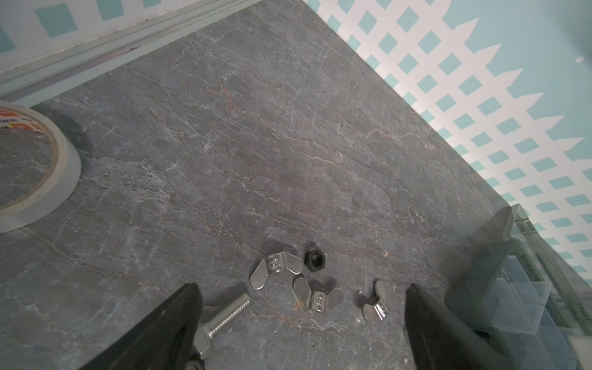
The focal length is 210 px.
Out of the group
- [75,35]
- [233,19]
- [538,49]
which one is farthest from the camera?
[538,49]

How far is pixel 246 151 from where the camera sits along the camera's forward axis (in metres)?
0.26

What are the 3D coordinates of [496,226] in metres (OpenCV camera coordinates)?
(0.425, 0.096, 0.446)

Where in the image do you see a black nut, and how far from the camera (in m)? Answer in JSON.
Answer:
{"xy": [314, 259], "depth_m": 0.239}

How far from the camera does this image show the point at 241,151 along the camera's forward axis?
0.25 meters

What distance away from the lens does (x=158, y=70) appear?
243 mm

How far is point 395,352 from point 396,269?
0.09 m

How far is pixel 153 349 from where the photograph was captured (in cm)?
7.3

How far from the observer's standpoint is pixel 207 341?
15.8 centimetres

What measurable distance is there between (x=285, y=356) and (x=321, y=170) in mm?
200

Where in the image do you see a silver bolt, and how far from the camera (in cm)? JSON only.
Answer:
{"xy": [224, 313], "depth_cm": 17.7}

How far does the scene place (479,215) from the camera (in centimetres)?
43.0

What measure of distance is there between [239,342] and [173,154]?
182 mm

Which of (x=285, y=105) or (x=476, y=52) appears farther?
(x=476, y=52)

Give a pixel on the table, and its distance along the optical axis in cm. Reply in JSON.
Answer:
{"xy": [256, 128], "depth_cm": 27.2}

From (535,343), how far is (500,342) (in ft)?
0.23

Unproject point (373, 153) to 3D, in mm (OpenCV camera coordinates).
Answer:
(126, -41, 356)

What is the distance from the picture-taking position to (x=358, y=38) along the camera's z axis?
470mm

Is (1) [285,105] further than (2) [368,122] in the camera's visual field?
No

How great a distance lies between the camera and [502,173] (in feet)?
1.67
